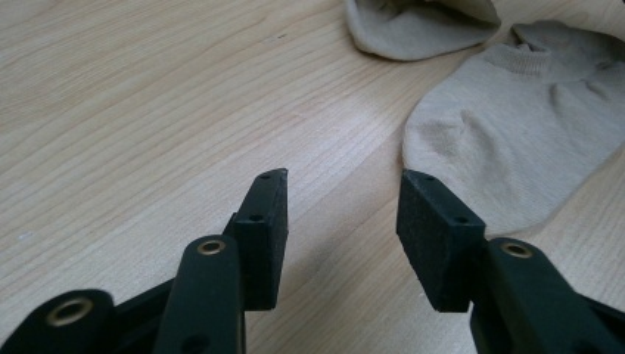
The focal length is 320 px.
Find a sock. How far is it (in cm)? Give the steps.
Pixel: (515, 129)
Edges: (469, 59), (586, 178)
Apparent size = √((586 - 469)² + (178 - 59)²) = 167 px
True size ≈ 8.7 cm
Depth = focal length · true size / apparent size = 320 · 8.7 / 167 = 16.7 cm
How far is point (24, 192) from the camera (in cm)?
13.5
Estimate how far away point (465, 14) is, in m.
0.210
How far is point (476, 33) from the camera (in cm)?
20.3
